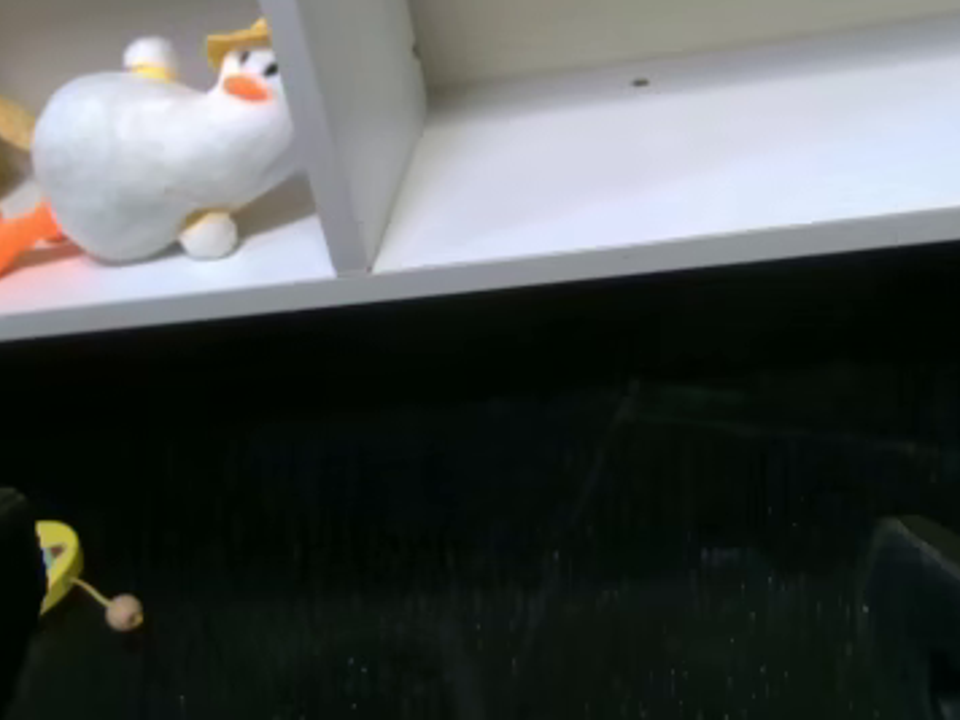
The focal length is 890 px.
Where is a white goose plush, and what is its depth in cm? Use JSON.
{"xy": [157, 152], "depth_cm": 33.6}
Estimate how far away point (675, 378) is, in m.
0.374
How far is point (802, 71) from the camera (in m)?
0.426
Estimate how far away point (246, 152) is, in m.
0.343
